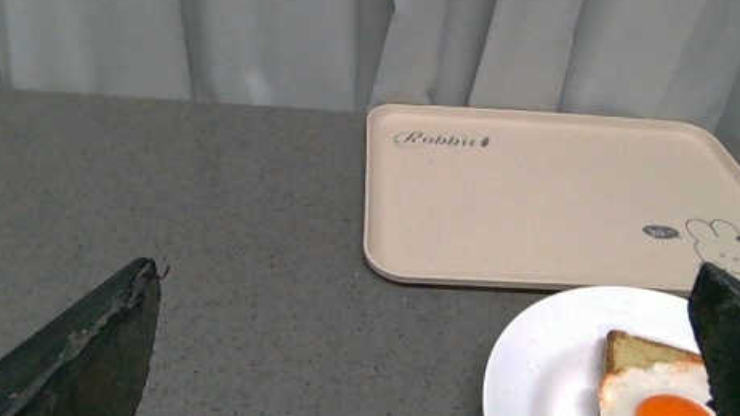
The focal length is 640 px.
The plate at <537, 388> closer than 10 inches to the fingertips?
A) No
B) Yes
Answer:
A)
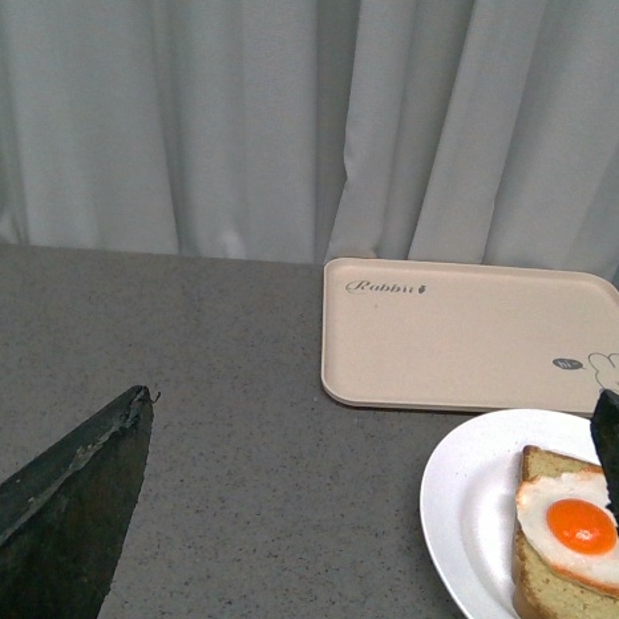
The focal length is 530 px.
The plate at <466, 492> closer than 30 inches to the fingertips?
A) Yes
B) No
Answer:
A)
